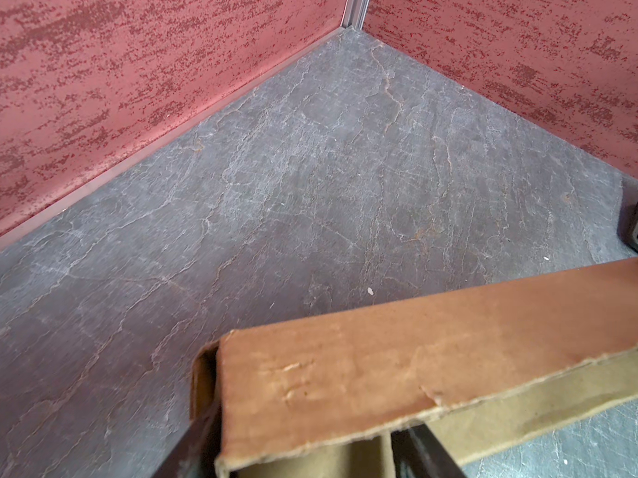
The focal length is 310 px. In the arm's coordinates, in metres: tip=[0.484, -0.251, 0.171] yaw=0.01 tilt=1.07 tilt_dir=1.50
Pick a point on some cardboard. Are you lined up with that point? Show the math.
Cardboard: at (394, 374)
Going straight down, the gripper lands at: (304, 421)
Error right in the picture ~ 0.027 m
Error up in the picture ~ 0.011 m
Picture right, in the arm's axes = (cos(yaw), sin(yaw)) = (cos(0.01), sin(0.01)) = (1.000, 0.010)
Picture up, in the arm's axes = (-sin(yaw), cos(yaw)) = (-0.010, 1.000)
Move = error right * picture right + error up * picture up = 0.027 * (1.000, 0.010) + 0.011 * (-0.010, 1.000) = (0.027, 0.011) m
Goal = tip + move = (0.484, -0.251) + (0.027, 0.011) = (0.511, -0.240) m
Distance to move = sqrt(0.027**2 + 0.011**2) = 0.029 m
Lined up (within 0.02 m)? 0.029 >= 0.02, so no
